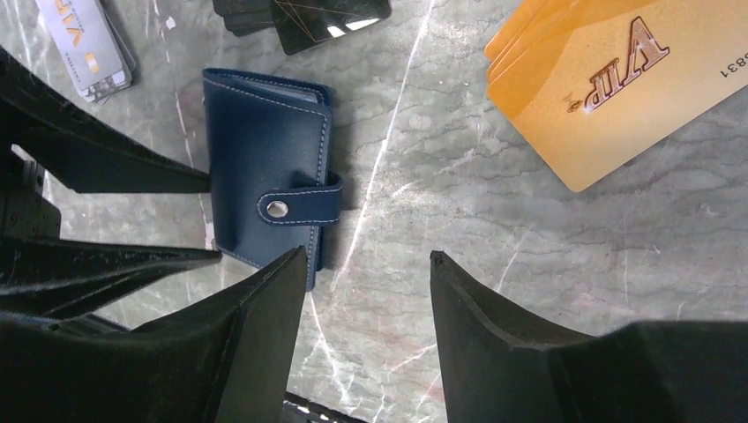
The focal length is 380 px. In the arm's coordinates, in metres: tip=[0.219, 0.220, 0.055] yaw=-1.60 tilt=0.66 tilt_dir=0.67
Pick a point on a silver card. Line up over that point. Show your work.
Silver card: at (84, 44)
Spot straight below the gripper: (412, 215)
Gap right in the picture ≈ -0.209 m
Gap up in the picture ≈ 0.081 m
Picture right, in the arm's axes = (cos(yaw), sin(yaw)) = (cos(-1.60), sin(-1.60)) = (-0.029, -1.000)
Picture up, in the arm's axes = (-sin(yaw), cos(yaw)) = (1.000, -0.029)
Move = gap right × picture right + gap up × picture up = -0.209 × (-0.029, -1.000) + 0.081 × (1.000, -0.029) = (0.087, 0.207) m
New position = tip + move = (0.219, 0.220) + (0.087, 0.207) = (0.306, 0.427) m
Distance to move = √(0.087² + 0.207²) = 0.225 m
Lined up before moving (within 0.02 m)? 0.225 ≥ 0.02, so no
